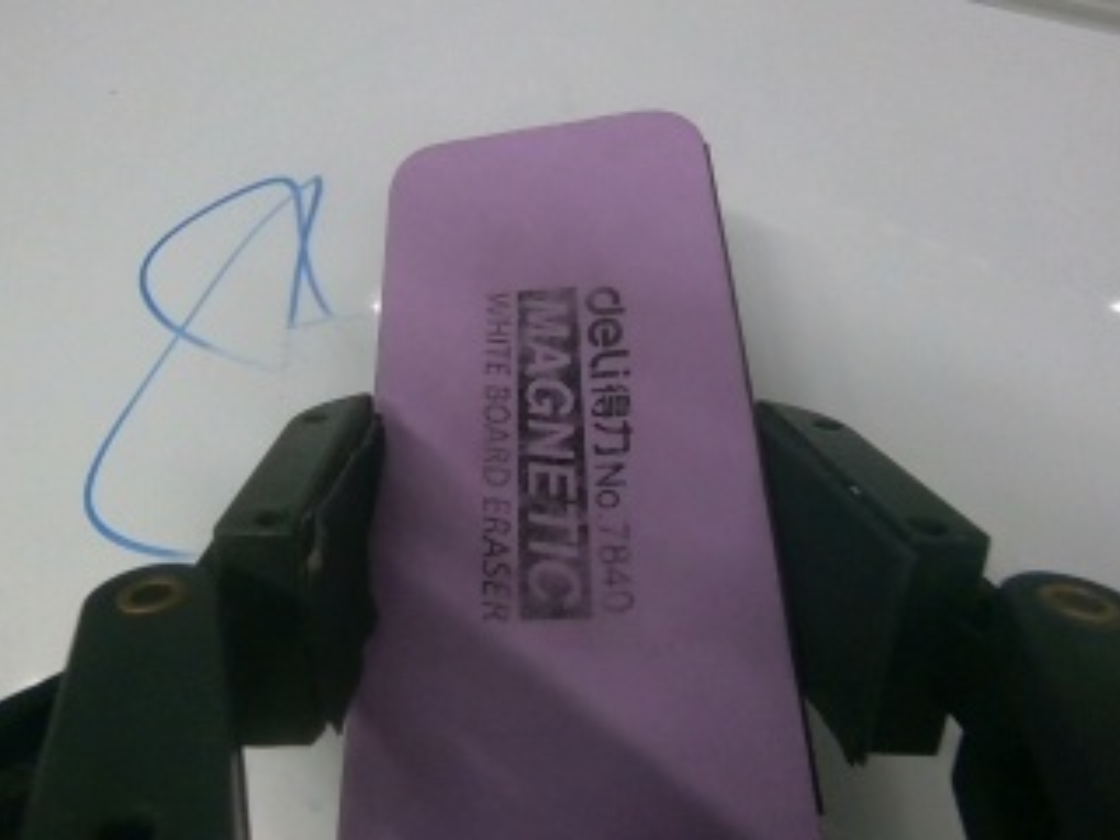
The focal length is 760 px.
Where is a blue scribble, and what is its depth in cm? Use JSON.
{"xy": [302, 190], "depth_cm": 16.7}
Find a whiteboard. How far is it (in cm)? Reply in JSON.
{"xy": [68, 183], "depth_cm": 18.1}
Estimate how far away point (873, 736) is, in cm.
7.1
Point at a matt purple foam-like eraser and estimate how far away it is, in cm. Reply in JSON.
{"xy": [575, 708], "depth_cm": 7.6}
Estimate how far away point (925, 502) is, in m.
0.07
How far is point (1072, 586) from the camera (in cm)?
6.5
